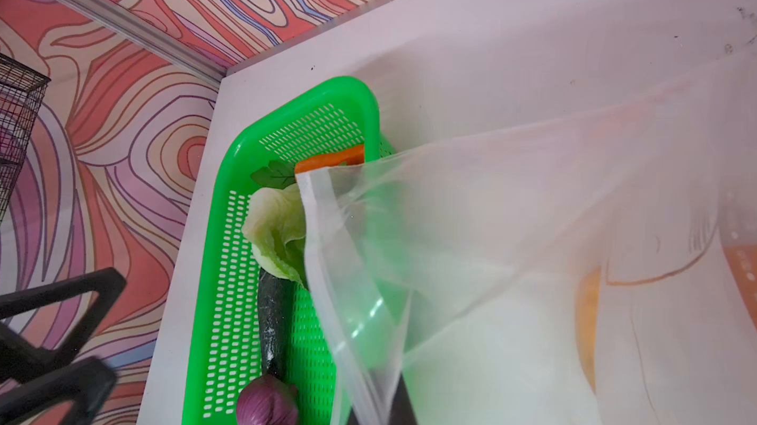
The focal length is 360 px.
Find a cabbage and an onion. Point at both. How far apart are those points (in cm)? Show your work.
Cabbage: pixel (276, 217), depth: about 37.5 cm
Onion: pixel (265, 406), depth: about 36.6 cm
Gap across the image: about 18.2 cm
Depth gap = 37.5 - 36.6 = 0.9 cm
Distance = sqrt(gap across the image^2 + depth gap^2) = sqrt(18.2^2 + 0.9^2) = 18.2 cm
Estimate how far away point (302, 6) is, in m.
0.604
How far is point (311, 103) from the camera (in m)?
0.403
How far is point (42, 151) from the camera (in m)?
0.594
